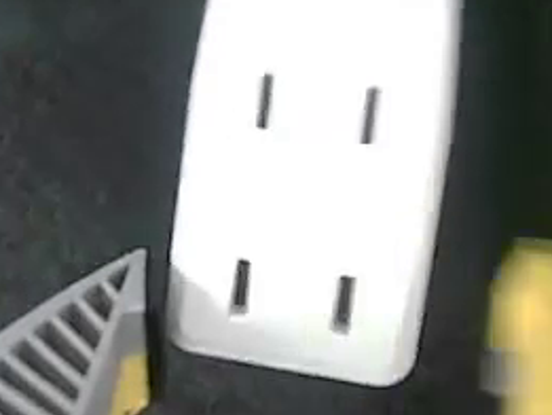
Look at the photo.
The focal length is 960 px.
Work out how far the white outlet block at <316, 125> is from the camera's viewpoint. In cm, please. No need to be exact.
Close to 11 cm.
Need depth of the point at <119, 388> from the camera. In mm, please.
Looks like 109 mm.
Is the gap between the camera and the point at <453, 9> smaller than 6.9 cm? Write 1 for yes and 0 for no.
0
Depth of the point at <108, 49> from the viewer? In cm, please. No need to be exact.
Somewhere near 13 cm.
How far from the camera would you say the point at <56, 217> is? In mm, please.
Approximately 138 mm.
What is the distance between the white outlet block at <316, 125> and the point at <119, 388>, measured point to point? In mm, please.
Approximately 37 mm.
